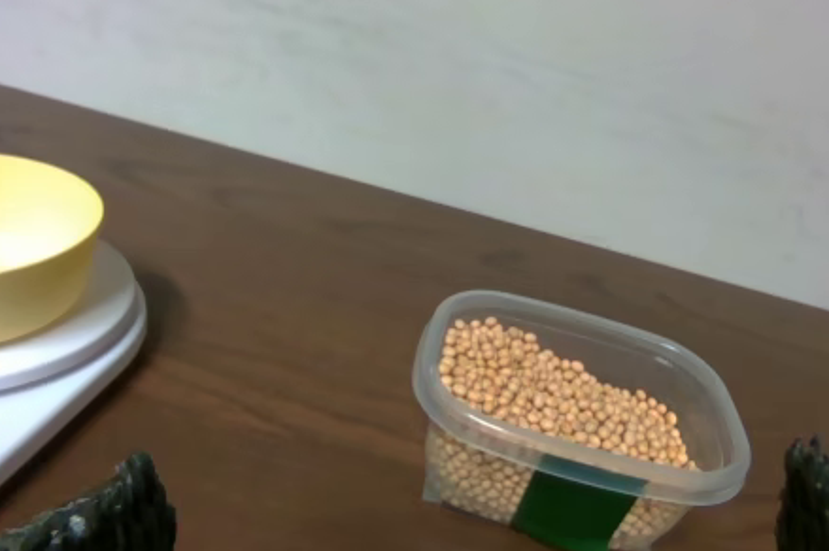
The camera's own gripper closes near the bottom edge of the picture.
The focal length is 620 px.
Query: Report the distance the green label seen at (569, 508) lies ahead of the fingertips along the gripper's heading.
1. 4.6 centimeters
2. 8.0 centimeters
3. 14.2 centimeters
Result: 3
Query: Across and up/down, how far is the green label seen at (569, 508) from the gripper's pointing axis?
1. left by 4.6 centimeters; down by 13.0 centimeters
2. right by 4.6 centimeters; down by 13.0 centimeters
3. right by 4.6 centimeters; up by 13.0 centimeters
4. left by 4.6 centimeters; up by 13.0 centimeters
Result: 2
